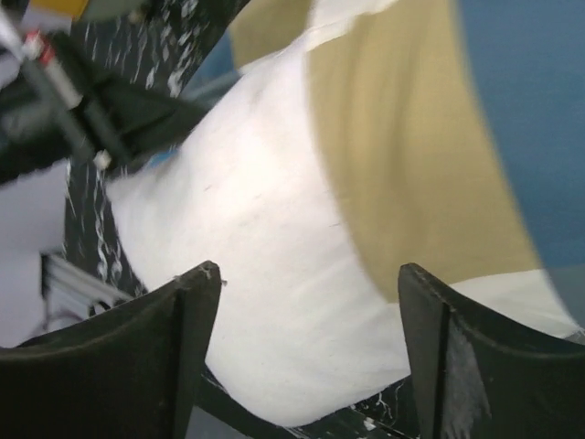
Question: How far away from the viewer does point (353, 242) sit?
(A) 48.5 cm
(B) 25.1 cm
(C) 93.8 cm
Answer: (B) 25.1 cm

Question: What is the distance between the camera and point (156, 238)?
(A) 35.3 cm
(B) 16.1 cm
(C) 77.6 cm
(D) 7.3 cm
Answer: (A) 35.3 cm

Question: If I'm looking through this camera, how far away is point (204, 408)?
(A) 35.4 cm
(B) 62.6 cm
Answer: (B) 62.6 cm

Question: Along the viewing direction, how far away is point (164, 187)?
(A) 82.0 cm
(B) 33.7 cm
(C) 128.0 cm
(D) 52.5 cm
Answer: (B) 33.7 cm

